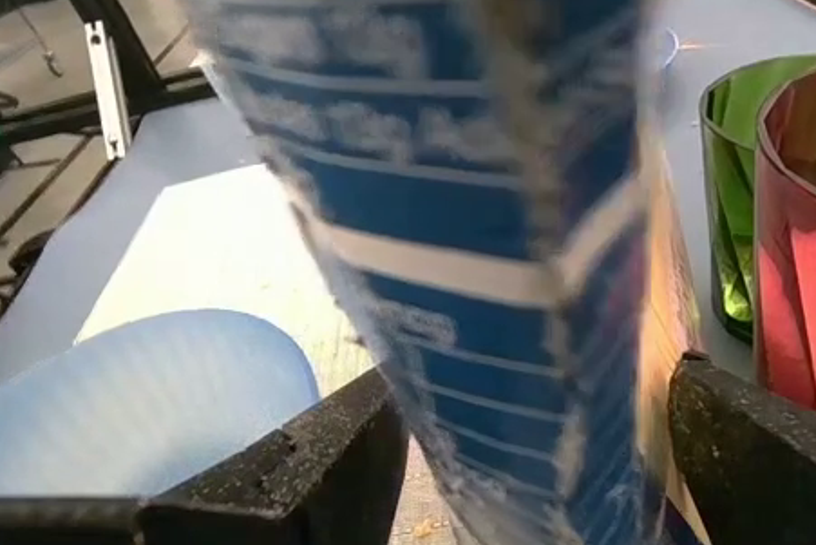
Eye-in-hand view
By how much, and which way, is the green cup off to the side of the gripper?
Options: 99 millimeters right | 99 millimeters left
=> 99 millimeters right
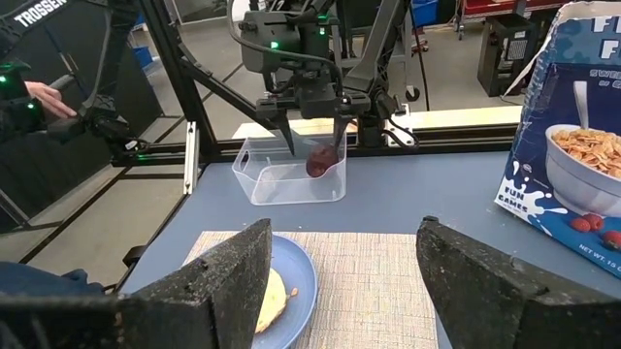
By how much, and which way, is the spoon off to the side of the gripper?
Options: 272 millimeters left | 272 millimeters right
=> 272 millimeters right
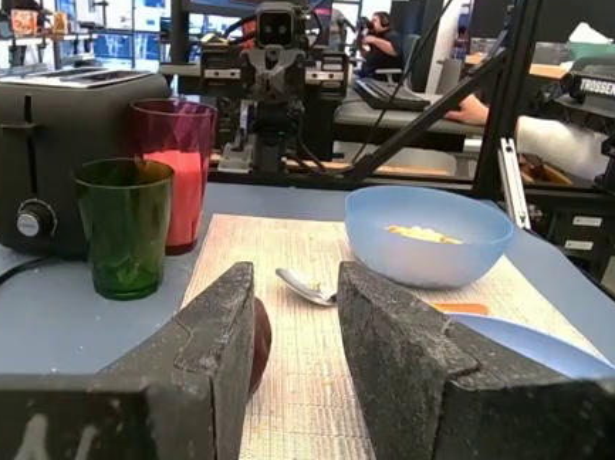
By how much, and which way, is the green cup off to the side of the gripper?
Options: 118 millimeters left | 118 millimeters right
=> 118 millimeters left
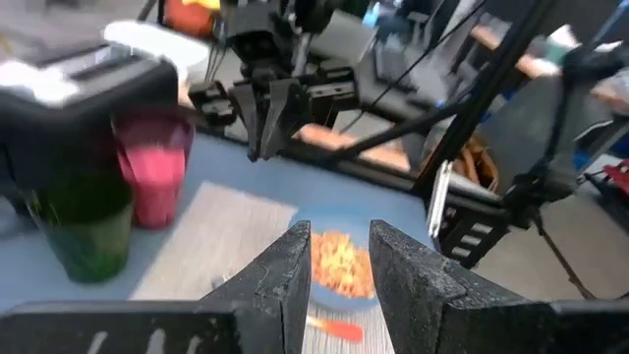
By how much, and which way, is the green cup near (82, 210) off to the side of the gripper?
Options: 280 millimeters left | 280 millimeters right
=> 280 millimeters left
